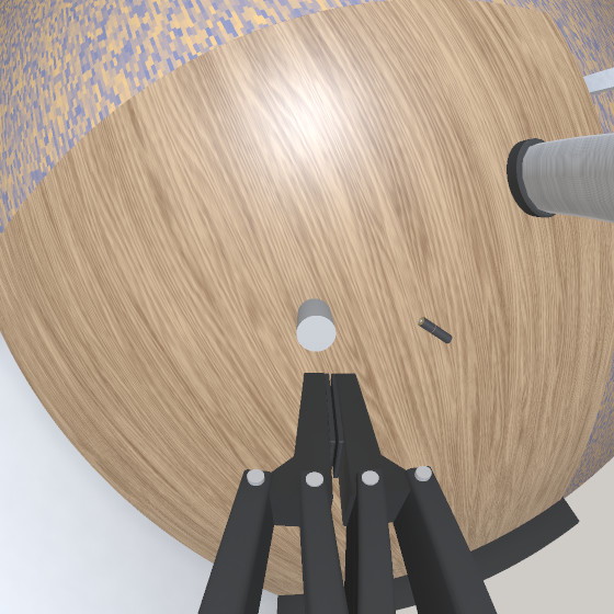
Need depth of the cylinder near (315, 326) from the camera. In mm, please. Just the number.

227

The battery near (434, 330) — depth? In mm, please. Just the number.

269

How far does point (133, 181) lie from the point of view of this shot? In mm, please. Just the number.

225

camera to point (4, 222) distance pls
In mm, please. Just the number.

975

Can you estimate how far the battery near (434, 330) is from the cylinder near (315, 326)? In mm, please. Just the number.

132

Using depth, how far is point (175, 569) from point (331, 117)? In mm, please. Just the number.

848

